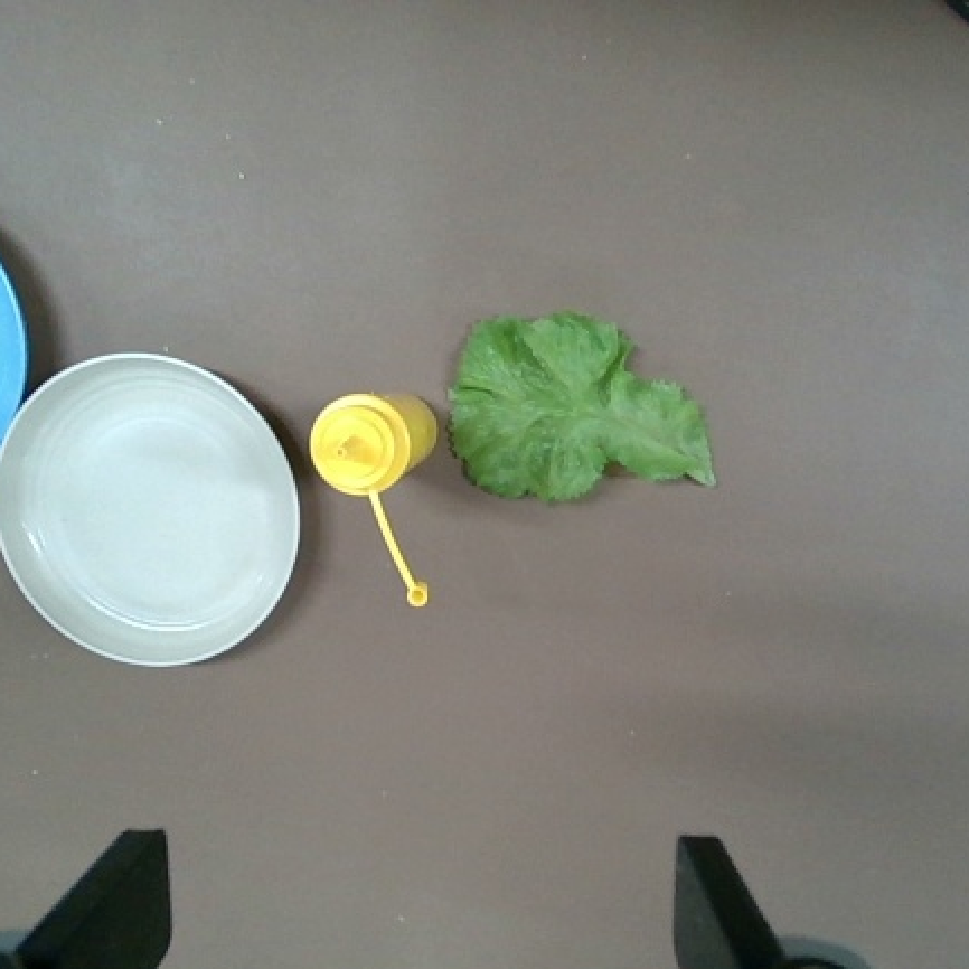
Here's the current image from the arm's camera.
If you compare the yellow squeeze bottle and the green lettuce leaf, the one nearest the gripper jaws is the yellow squeeze bottle.
